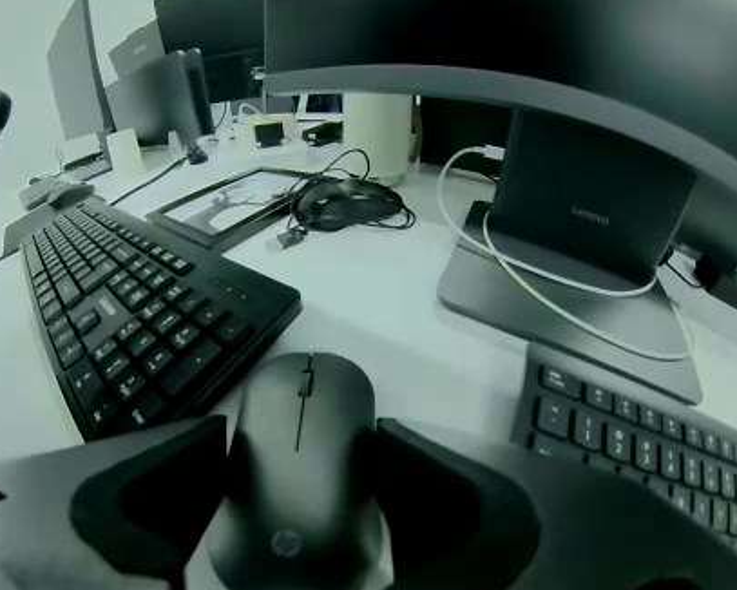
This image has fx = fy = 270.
the black mouse seen at (292, 484) / the point at (411, 417) distance (metres) = 0.072
farther-by the point at (500, 223) vs the black mouse seen at (292, 484) (metres) = 0.180
measured depth of the point at (411, 417) (metres) = 0.131
lens-to-point at (402, 151) distance (metres) = 0.322
